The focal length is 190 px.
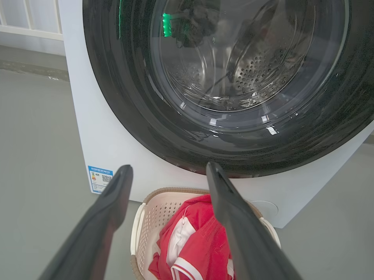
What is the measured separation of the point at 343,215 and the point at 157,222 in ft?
2.033

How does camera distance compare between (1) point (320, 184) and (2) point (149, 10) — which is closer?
(2) point (149, 10)

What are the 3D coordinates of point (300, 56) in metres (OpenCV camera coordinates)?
(0.173, -0.129, 0.292)

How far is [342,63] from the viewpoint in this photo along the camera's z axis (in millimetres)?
269

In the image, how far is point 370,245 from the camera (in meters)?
0.574

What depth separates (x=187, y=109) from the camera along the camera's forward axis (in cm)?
35.5

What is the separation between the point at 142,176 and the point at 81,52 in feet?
0.980

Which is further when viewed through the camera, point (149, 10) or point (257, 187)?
point (257, 187)

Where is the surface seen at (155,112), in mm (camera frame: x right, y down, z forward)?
(-56, -48, 333)

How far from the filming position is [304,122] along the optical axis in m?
0.323

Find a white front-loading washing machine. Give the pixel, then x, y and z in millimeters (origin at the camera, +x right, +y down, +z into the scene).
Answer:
[82,116], at (-213, -48, 371)

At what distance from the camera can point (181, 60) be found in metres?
0.313

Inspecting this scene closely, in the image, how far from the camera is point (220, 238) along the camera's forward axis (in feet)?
1.238

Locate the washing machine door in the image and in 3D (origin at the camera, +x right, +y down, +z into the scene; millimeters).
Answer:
[121,77], at (-105, -100, 294)

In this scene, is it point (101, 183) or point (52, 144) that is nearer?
point (101, 183)

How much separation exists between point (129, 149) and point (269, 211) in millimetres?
399

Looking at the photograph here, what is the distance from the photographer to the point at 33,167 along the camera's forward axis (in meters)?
0.566

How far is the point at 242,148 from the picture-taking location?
0.357 m

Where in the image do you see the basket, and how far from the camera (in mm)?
[156,213], 473 mm

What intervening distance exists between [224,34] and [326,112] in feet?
0.658
